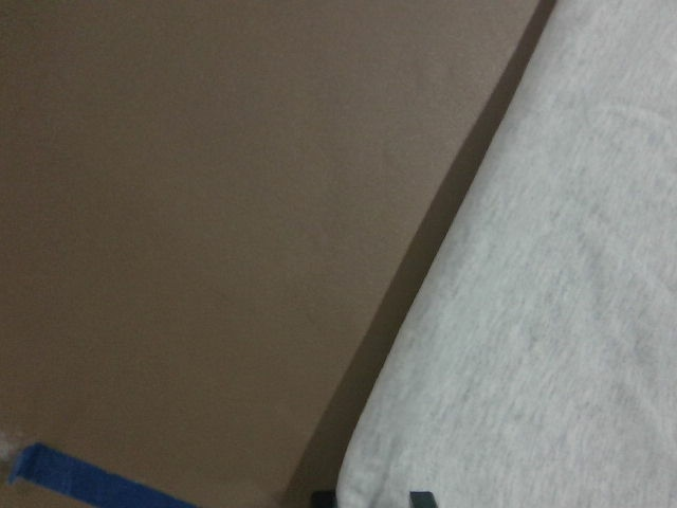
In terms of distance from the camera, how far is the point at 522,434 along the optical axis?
18.7 centimetres

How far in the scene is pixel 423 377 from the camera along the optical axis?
0.563 feet

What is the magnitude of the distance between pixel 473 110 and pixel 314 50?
6.2 centimetres

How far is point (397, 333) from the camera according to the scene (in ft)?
0.56

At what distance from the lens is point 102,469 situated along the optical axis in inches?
5.51

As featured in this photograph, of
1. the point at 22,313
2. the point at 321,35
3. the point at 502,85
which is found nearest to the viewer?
the point at 22,313

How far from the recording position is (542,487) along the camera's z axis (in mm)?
188

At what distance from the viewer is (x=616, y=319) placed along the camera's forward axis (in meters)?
0.20

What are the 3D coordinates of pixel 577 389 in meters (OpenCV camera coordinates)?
(0.095, 0.053, 0.197)

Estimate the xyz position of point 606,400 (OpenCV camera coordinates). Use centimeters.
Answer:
(11.0, 5.9, 20.2)

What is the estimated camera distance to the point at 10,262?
0.432 feet

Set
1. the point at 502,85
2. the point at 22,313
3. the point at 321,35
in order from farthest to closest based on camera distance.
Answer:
the point at 502,85 > the point at 321,35 > the point at 22,313

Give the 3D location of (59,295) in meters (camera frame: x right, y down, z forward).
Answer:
(-0.077, 0.011, 0.136)

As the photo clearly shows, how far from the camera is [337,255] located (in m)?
0.16

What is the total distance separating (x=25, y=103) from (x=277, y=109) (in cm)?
7.0

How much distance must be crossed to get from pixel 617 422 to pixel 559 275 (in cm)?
6.9

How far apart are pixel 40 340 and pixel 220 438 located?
0.06 metres

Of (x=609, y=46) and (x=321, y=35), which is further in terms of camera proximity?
(x=609, y=46)

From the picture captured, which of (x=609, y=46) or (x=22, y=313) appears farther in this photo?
(x=609, y=46)

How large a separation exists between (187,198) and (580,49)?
0.16 metres

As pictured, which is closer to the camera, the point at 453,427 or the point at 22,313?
the point at 22,313

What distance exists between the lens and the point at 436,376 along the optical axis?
17.4cm

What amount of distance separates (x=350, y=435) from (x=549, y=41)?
0.542 feet
